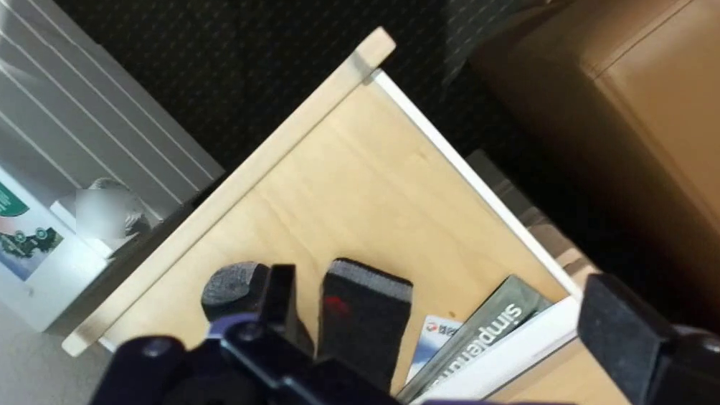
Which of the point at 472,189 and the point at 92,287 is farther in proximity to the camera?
the point at 92,287

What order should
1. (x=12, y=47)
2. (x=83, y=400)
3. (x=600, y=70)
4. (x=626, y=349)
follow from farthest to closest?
(x=12, y=47)
(x=83, y=400)
(x=600, y=70)
(x=626, y=349)

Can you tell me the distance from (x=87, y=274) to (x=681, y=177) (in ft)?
1.889

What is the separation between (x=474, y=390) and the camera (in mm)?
458

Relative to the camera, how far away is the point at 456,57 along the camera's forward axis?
1.061 metres

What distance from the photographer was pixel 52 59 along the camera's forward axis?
76.7cm

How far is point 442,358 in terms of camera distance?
45.6 centimetres

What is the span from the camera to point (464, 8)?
1.038 metres

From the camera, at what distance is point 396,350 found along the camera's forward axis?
41.8cm

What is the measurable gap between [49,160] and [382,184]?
42.2 cm

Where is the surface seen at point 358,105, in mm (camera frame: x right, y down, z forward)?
(-2, -73, 400)

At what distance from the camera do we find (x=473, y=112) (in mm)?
1086

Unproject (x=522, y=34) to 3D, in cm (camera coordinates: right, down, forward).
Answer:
(18.9, -19.6, 62.8)

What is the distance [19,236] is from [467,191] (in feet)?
1.566

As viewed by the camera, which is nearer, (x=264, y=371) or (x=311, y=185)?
(x=264, y=371)

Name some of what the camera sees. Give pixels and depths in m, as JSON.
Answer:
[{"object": "card", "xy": [437, 335], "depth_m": 0.452}, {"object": "sock", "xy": [366, 317], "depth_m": 0.413}, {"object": "pulled-out tray", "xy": [382, 173], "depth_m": 0.416}]

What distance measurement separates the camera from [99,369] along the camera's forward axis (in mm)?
627

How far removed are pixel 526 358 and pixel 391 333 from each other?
123 millimetres
